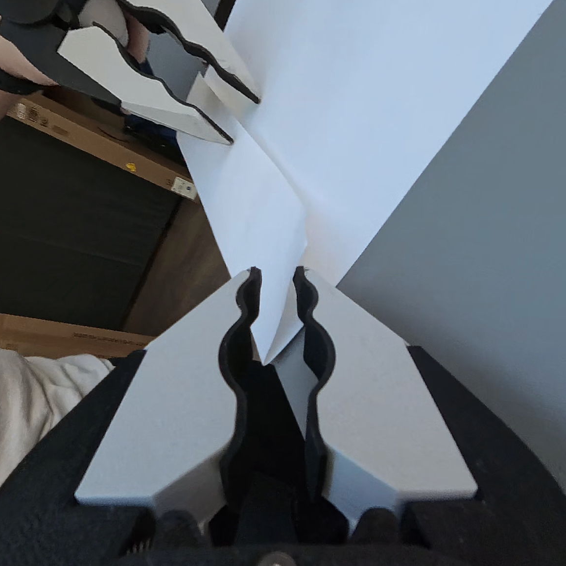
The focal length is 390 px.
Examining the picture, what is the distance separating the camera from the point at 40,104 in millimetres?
2237

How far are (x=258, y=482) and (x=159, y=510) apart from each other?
9.4cm

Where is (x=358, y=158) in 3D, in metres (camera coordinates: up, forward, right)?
(0.049, 0.162, 0.030)

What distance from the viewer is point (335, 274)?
156mm

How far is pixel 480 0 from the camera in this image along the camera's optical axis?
5.20 inches

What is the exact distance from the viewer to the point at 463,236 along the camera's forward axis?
4.59 inches

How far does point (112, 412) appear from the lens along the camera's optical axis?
0.077 metres

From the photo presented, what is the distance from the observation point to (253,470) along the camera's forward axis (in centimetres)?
14.6

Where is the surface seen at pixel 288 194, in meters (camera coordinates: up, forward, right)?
(0.041, 0.191, 0.002)

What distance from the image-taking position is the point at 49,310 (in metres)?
3.209

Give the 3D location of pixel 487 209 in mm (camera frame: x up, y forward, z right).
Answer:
(20, 112, 58)

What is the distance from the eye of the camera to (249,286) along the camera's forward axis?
0.400 ft

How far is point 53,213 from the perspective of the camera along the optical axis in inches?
108.71
